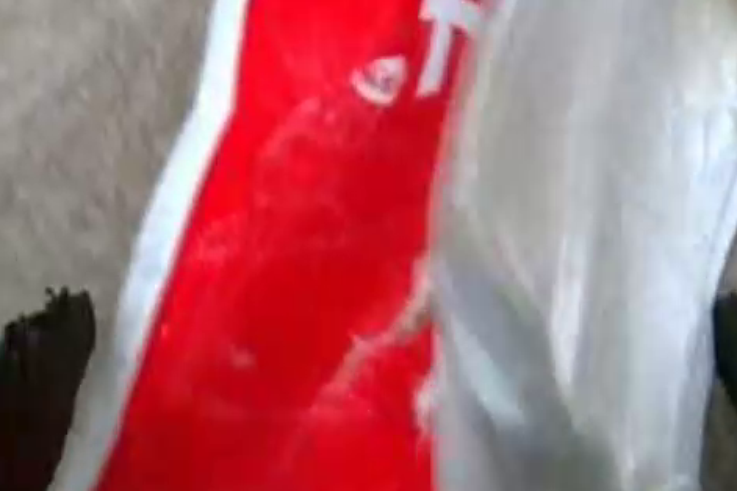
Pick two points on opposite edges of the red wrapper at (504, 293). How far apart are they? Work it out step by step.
Physical size ≈ 8.5 cm
Edges: (147, 216), (712, 338)
Apparent size = sqrt((712 - 147)^2 + (338 - 216)^2) = 578 px
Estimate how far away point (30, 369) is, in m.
0.11
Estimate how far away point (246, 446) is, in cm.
10.1
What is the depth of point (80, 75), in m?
0.15
